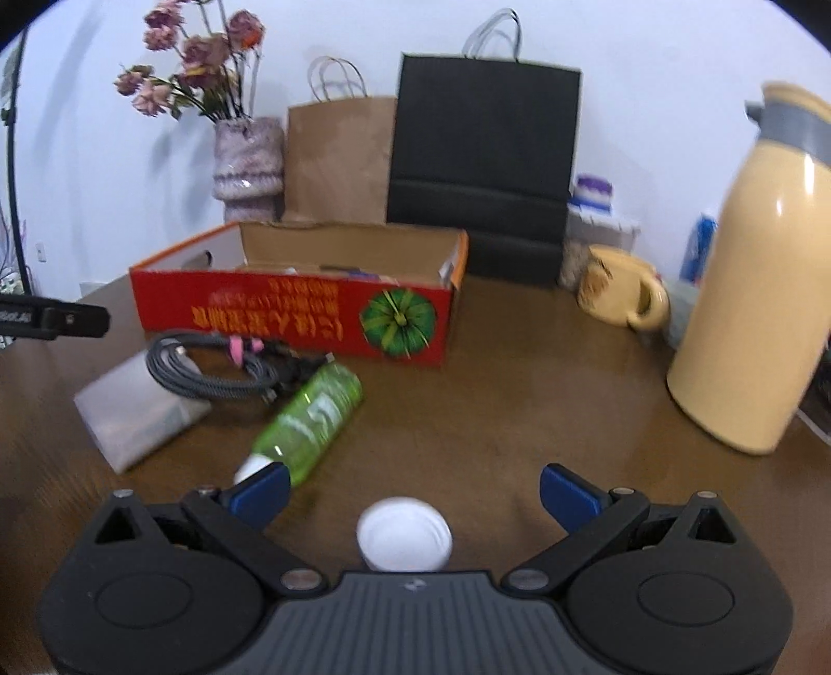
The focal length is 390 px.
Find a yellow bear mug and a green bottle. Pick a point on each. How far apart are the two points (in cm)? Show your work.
Yellow bear mug: at (621, 291), depth ≈ 41.3 cm
Green bottle: at (312, 418), depth ≈ 20.7 cm
Difference across the image ≈ 32.9 cm
Depth difference = 41.3 − 20.7 = 20.6 cm
Total distance = √(difference across the image² + depth difference²) = √(32.9² + 20.6²) = 38.8 cm
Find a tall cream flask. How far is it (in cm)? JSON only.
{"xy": [742, 366], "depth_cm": 22.2}
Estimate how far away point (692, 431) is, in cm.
26.1
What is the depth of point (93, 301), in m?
0.410
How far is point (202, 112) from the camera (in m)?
0.475
